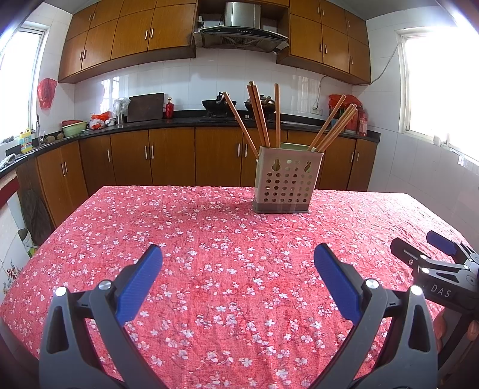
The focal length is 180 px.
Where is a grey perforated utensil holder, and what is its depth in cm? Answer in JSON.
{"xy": [288, 171], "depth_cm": 35.8}
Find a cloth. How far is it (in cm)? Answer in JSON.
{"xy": [238, 308], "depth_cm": 18.8}
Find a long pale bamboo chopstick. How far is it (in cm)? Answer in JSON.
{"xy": [315, 142], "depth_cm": 35.4}
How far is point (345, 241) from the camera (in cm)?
30.7
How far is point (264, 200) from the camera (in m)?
0.39
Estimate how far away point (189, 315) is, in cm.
17.3
